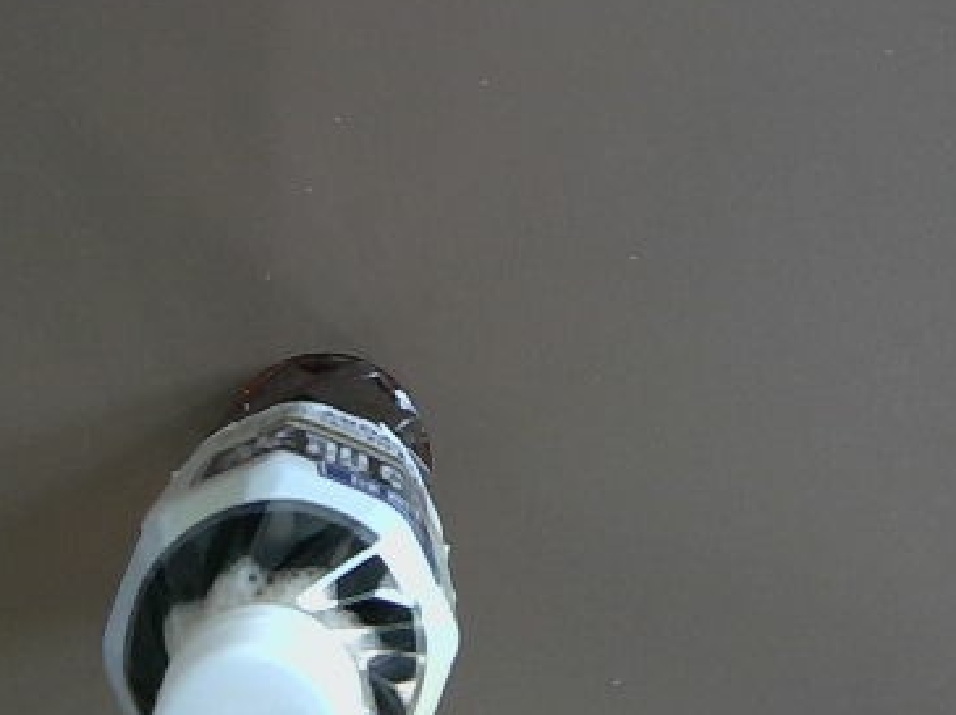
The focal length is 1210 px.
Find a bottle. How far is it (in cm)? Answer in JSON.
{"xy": [281, 640], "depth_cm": 17.8}
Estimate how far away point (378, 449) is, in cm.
25.3
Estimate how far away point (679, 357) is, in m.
0.376
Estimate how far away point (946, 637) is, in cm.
37.2
